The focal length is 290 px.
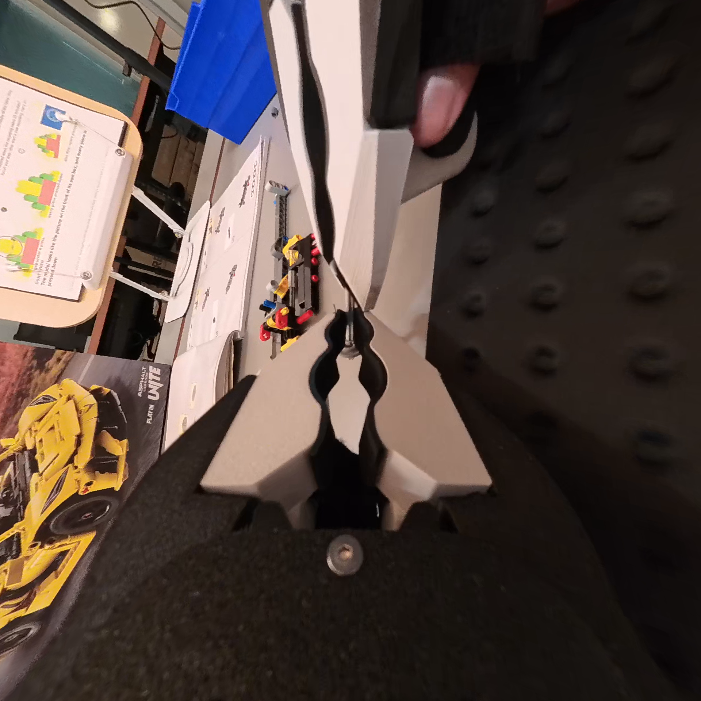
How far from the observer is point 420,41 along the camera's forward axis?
6.8 cm

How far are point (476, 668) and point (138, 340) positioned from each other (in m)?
2.339

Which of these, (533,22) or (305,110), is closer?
(533,22)

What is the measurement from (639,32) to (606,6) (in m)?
0.020

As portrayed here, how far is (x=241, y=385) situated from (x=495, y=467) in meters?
0.074

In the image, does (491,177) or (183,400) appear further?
(183,400)

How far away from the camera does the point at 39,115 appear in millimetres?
414

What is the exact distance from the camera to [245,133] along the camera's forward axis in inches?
18.09

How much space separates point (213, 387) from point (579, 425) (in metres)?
0.297

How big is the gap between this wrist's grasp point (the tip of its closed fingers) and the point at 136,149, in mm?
539

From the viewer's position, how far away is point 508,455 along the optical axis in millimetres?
71

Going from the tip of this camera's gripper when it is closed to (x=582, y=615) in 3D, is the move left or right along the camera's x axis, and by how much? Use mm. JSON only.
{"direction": "right", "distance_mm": 37}

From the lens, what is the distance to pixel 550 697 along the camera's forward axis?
3.7 centimetres

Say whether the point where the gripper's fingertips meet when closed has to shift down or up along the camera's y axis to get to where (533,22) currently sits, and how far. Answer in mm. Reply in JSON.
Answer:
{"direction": "up", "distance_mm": 66}

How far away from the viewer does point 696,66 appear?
3.20 inches

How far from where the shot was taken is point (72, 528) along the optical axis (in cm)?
36.6

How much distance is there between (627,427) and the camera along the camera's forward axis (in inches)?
3.03

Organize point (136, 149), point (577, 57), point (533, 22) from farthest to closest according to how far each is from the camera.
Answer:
point (136, 149) > point (577, 57) > point (533, 22)

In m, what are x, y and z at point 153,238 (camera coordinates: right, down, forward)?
(-1.438, -0.818, 2.151)

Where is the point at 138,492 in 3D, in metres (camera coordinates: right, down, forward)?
(-0.045, 0.030, 0.063)

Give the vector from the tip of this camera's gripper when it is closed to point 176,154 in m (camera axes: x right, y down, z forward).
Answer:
(-1.900, -2.117, 3.053)

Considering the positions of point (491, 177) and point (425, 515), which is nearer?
point (425, 515)

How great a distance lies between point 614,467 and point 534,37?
11.2 cm

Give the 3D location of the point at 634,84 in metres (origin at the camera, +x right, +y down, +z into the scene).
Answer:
(0.088, -0.082, 0.091)

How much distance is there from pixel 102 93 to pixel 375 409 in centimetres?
505.2

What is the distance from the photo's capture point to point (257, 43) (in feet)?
1.128

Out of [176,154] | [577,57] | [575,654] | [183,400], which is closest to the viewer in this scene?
[575,654]
